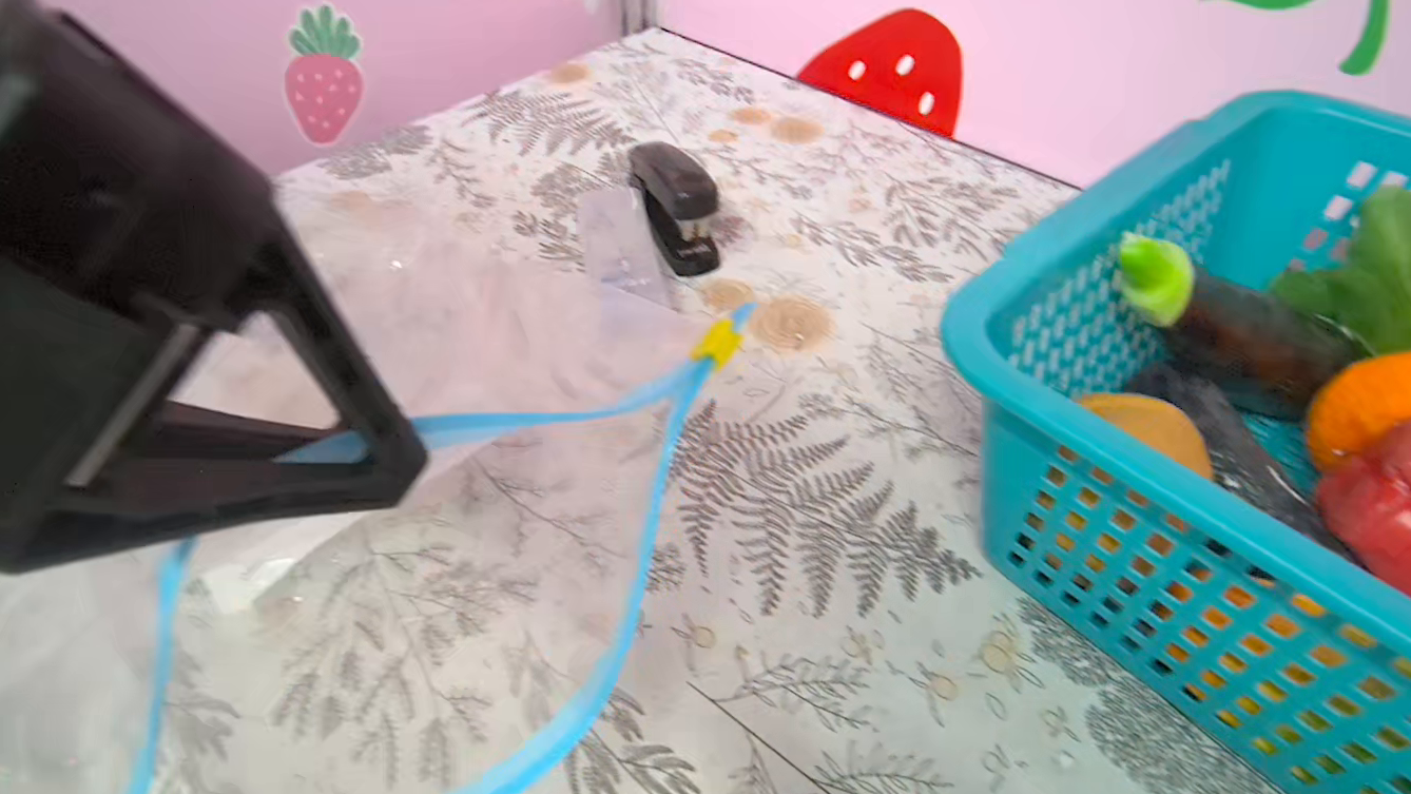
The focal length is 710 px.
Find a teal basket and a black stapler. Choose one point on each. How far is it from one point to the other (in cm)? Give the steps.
Teal basket: pixel (1372, 753), depth ≈ 18.9 cm
Black stapler: pixel (676, 187), depth ≈ 40.5 cm
Gap in the image plane ≈ 27.8 cm
Depth gap = 40.5 - 18.9 = 21.6 cm
Distance = √(gap in the image plane² + depth gap²) = √(27.8² + 21.6²) = 35.2 cm
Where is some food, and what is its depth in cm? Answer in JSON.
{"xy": [1267, 349], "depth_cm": 28.8}
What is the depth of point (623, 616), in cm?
27.9
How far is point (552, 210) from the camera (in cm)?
47.9
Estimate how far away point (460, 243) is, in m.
0.457
